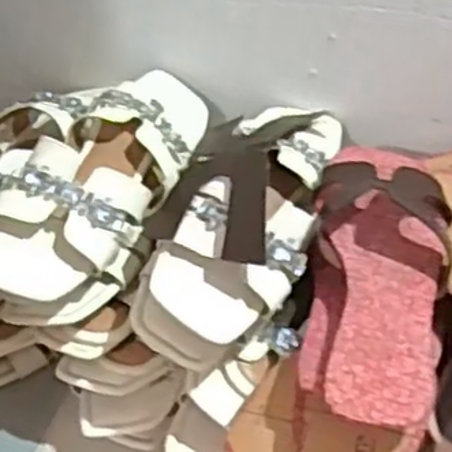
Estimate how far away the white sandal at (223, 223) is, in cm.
65.1
